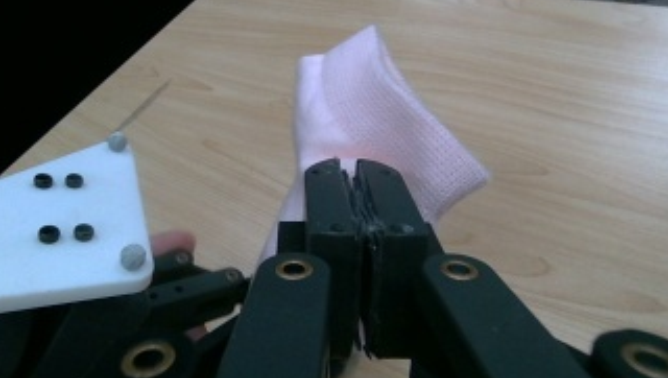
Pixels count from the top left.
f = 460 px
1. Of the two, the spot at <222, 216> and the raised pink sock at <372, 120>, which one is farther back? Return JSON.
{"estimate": "spot at <222, 216>"}
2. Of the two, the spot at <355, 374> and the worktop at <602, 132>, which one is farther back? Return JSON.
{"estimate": "worktop at <602, 132>"}
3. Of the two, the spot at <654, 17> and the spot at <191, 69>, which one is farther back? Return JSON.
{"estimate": "spot at <191, 69>"}
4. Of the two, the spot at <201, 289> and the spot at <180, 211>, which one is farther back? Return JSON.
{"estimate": "spot at <180, 211>"}
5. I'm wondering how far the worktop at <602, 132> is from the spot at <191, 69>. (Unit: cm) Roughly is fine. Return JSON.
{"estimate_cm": 33}
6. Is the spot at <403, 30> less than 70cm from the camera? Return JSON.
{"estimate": true}
